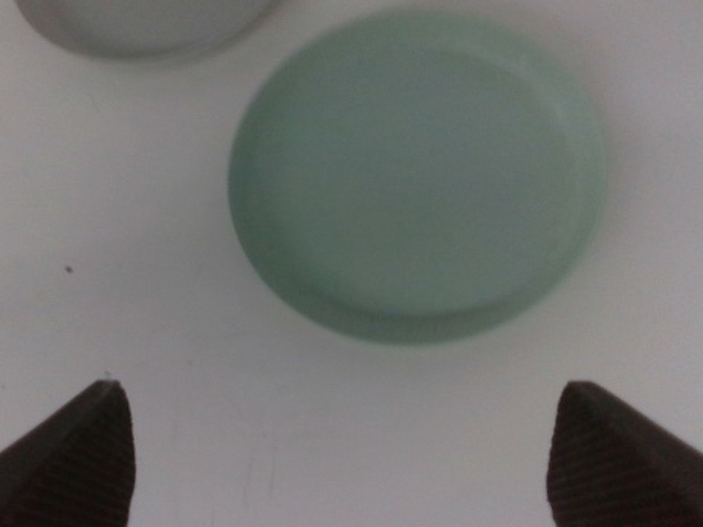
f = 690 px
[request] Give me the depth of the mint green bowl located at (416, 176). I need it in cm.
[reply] 35.7 cm
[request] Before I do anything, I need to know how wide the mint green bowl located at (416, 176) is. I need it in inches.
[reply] 7.3 in
